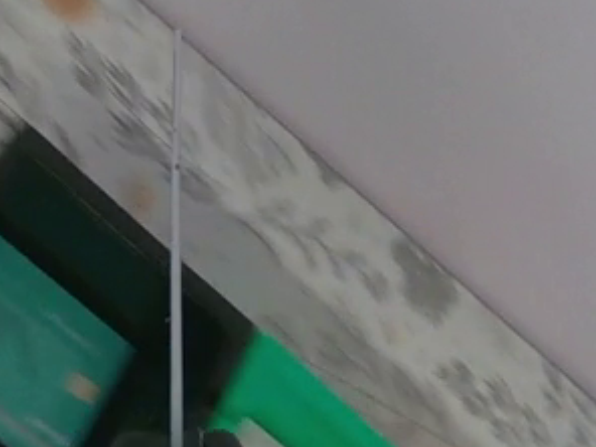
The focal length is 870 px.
**Question:** How far back from the lens is the point at column 365, row 119? I need it in cm.
**Answer:** about 45.7 centimetres

**Question:** How far back from the lens is the point at column 560, row 212? I need it in cm.
**Answer:** about 46.7 centimetres

**Question:** How far back from the lens is the point at column 143, row 260? I need it in cm.
**Answer:** about 30.6 centimetres

**Question:** How far back from the lens is the point at column 490, row 53? I need it in cm.
**Answer:** about 39.5 centimetres

**Question:** How far back from the lens is the point at column 37, row 280? I need it in cm.
**Answer:** about 33.7 centimetres

**Question:** How far back from the lens is the point at column 254, row 107? I need it in cm.
**Answer:** about 46.3 centimetres

**Question:** How far is the point at column 210, row 234 from me, looking through this camera? I need it in cm.
**Answer:** about 42.5 centimetres

**Question:** Estimate the true distance between the point at column 254, row 107 and the point at column 37, row 280. I need it in cm.
**Answer:** about 17.2 centimetres

